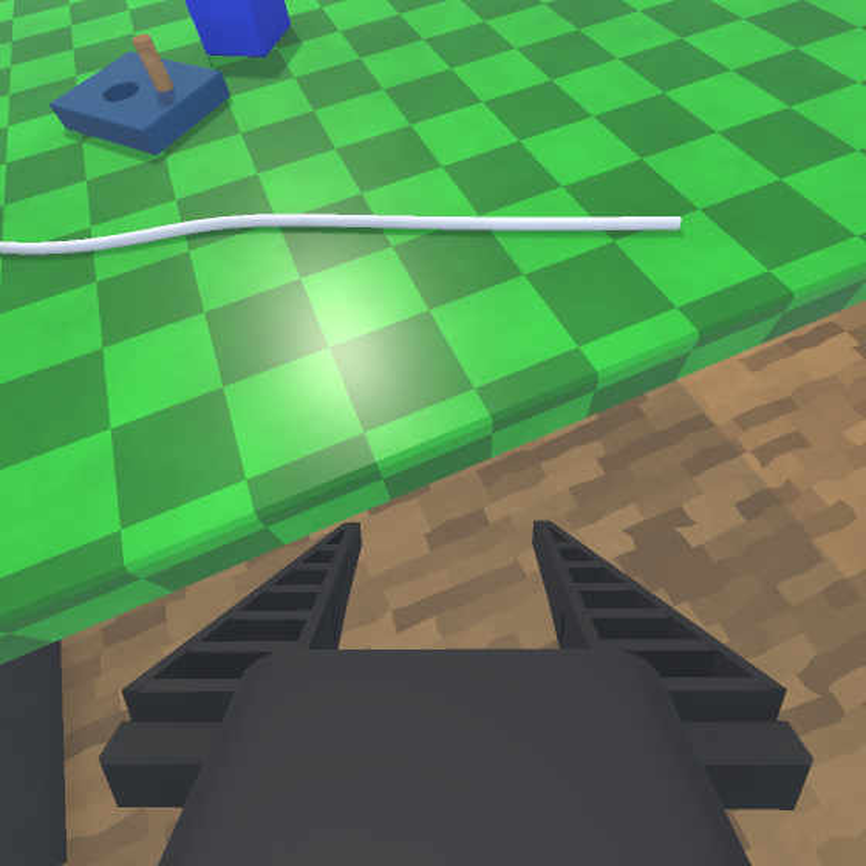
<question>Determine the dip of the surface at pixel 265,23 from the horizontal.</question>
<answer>about 89 deg</answer>
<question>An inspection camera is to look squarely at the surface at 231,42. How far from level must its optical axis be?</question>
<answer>about 0 deg</answer>
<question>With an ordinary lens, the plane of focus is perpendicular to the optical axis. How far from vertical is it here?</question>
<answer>about 60 deg</answer>
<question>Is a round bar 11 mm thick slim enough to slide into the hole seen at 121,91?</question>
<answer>yes</answer>
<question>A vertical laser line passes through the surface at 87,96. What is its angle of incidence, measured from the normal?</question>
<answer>about 0 deg</answer>
